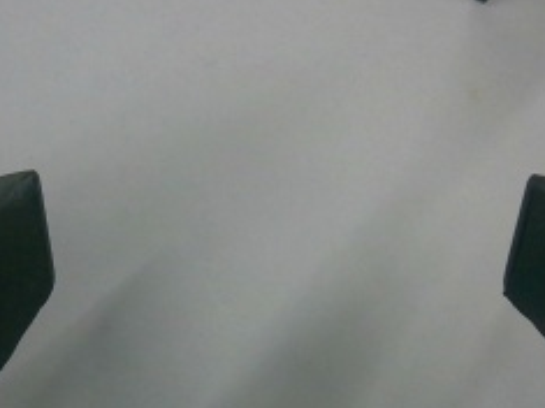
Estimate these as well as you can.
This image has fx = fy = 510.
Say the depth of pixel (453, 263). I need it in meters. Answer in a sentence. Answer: Pixel (453, 263) sits 0.143 meters from the camera.
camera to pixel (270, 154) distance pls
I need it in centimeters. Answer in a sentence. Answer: From the viewpoint of this photo, pixel (270, 154) is 14.7 centimeters away.
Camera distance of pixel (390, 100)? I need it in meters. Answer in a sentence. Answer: The z-distance from the camera to pixel (390, 100) is 0.168 meters.
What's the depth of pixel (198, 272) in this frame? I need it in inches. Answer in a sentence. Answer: From the lens, pixel (198, 272) is about 4.9 inches away.
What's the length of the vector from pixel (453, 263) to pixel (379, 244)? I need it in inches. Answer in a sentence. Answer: As the crow flies, pixel (453, 263) to pixel (379, 244) is 0.9 inches.
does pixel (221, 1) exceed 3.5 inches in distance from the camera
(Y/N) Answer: Y
